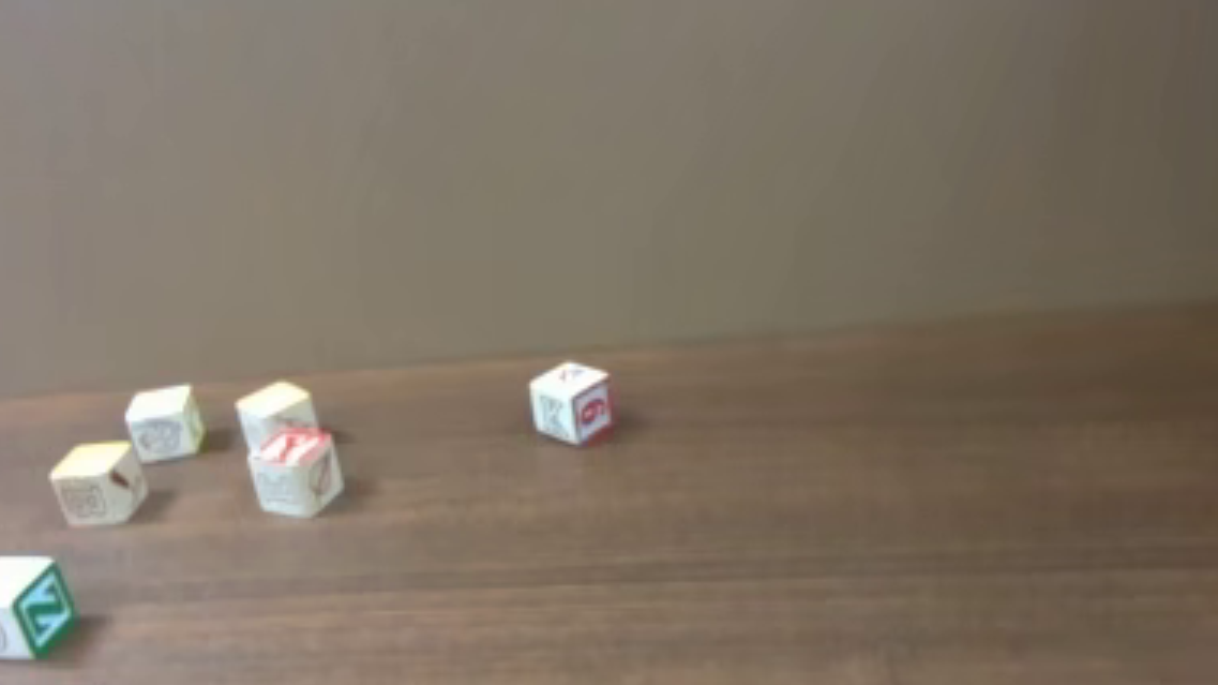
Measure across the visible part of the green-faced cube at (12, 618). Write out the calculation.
Real span: about 4.0 cm
Opposite edges: (12, 557), (12, 657)
Span in pixels = 657 - 557 = 100 px
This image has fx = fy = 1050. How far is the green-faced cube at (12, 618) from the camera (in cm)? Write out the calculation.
Distance from the camera = focal length * real span / span in pixels = 1050 * 4.0 / 100 = 42.0 cm
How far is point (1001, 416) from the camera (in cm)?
51.3
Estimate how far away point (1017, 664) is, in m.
0.358
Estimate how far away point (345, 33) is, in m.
0.570
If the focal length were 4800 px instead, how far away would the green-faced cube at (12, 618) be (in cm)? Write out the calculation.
Distance from the camera = focal length * real span / span in pixels = 4800 * 4.0 / 100 = 192.0 cm
